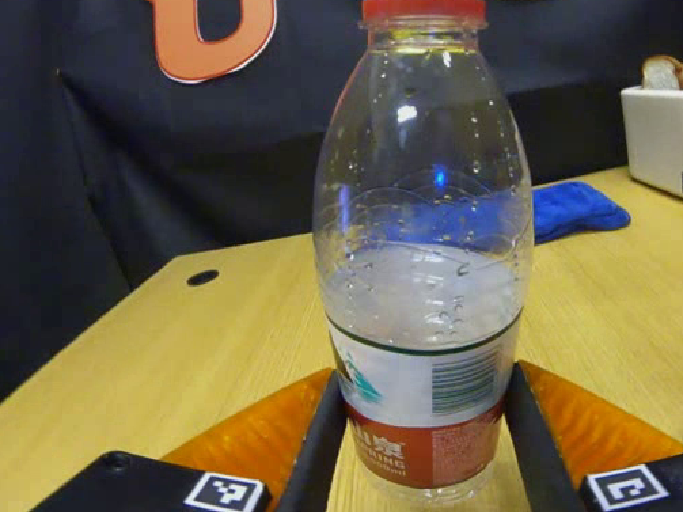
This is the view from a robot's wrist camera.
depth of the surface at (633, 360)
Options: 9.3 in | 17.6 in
9.3 in
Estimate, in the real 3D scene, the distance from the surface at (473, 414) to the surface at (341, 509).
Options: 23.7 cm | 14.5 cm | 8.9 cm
14.5 cm
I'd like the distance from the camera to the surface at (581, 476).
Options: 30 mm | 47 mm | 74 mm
74 mm
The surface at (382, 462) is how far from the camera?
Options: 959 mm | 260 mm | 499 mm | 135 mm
135 mm
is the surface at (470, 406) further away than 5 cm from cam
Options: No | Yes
Yes
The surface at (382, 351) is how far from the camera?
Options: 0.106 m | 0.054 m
0.106 m
